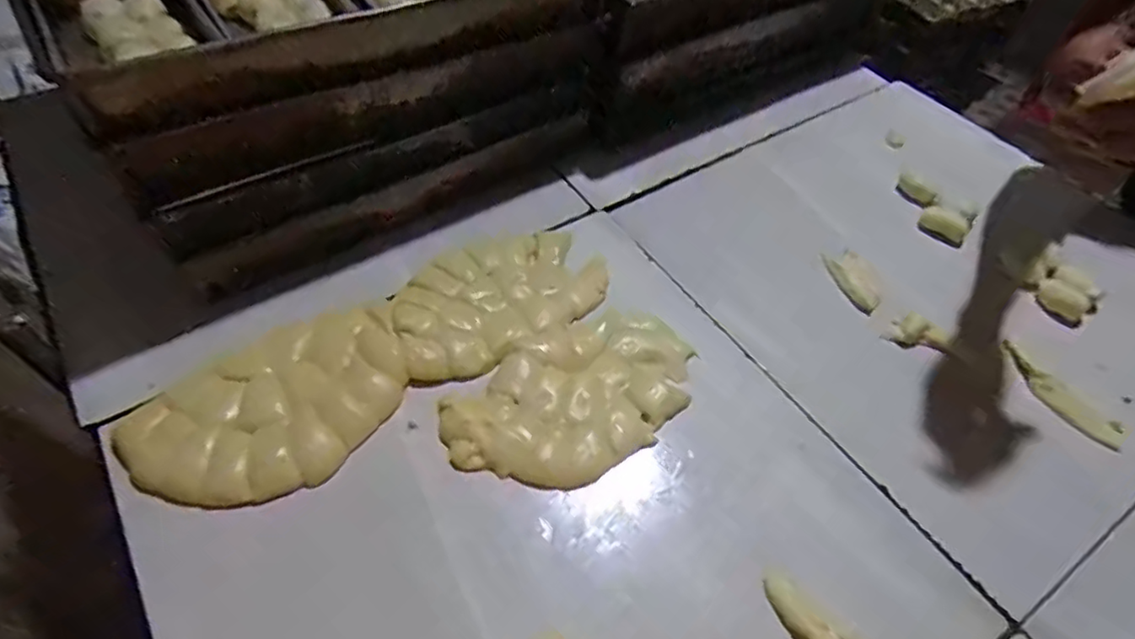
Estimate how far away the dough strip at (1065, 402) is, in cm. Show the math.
Edge pixels: (1002, 344), (1126, 437)
Actual span ≈ 13.7 cm
Apparent span = √((1126 - 1002)² + (437 - 344)²) = 155 px
Focal length ≈ 630 px
Depth = focal length · actual span / apparent span = 630 · 13.7 / 155 = 55.7 cm
